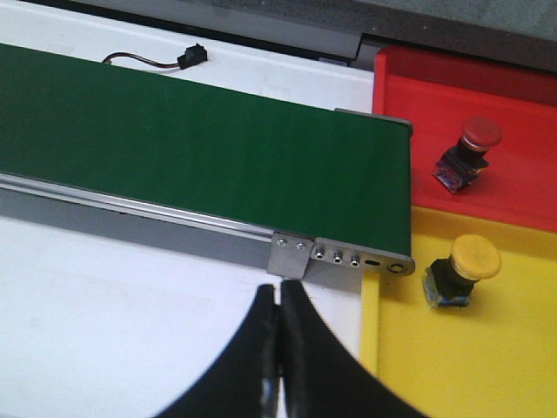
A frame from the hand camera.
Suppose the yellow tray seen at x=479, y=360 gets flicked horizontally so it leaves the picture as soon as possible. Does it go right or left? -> right
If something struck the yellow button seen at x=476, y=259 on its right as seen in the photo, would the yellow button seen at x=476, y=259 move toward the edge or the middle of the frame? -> the middle
